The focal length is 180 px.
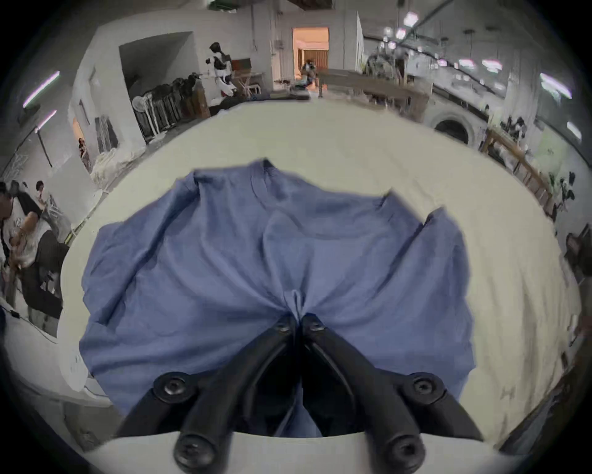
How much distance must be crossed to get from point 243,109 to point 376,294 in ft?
2.418

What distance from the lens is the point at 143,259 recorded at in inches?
6.54

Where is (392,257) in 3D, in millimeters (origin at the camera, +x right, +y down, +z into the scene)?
(108, 22, 179)

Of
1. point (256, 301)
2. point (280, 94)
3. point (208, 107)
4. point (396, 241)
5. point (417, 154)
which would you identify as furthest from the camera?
point (208, 107)

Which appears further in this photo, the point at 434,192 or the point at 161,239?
the point at 434,192

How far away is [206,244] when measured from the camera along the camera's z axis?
17.7 cm

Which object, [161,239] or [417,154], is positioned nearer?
[161,239]

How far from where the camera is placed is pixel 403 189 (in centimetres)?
25.0

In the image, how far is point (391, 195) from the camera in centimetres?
23.0

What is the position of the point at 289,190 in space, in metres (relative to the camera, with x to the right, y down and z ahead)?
(-0.009, -0.061, 0.223)

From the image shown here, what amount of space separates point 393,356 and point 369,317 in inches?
1.87

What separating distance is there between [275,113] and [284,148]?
0.293m

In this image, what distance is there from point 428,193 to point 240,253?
1.047ft

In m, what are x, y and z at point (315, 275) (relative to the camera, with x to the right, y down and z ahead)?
(0.018, 0.036, 0.163)

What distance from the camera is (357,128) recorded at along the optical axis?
41.7 centimetres

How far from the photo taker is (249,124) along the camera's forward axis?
1.361 ft

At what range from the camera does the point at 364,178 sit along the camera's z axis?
261 mm

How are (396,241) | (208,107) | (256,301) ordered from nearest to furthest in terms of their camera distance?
(256,301), (396,241), (208,107)

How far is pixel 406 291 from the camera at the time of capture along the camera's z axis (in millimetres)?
155

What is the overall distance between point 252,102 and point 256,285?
2.632 ft

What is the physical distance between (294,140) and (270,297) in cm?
32.3

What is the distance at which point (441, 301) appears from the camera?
5.70 inches

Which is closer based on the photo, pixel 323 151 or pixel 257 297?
pixel 257 297
